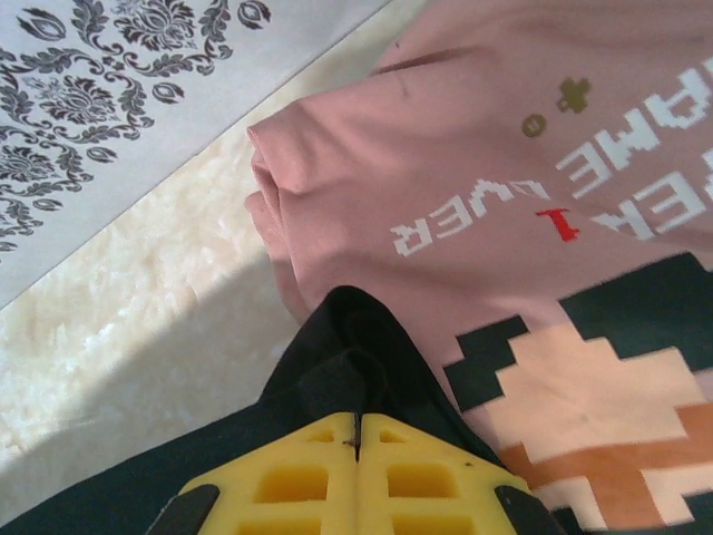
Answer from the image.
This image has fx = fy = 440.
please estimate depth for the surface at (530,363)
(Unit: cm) 12.4 cm.
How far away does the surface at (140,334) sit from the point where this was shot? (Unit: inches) 10.8 in.
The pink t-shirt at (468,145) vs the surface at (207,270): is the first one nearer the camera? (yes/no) Yes.
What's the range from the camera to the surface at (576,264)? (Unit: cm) 12.0 cm.
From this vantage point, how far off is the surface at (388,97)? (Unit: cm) 15.9 cm.
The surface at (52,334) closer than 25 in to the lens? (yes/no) Yes.
